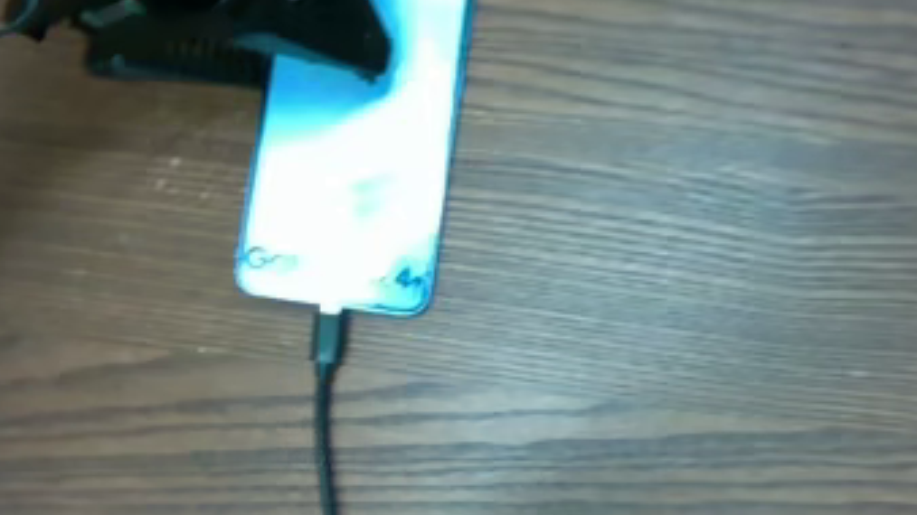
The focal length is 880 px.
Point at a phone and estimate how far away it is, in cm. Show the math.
Location: (351, 158)
Opposite edges: (266, 98), (454, 125)
Apparent size = √((454 - 266)² + (125 - 98)²) = 190 px
Actual size ≈ 7.7 cm
Distance from the camera = focal length · actual size / apparent size = 880 · 7.7 / 190 = 35.7 cm
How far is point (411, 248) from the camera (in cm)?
34.6
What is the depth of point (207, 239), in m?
0.36
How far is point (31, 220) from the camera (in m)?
0.37
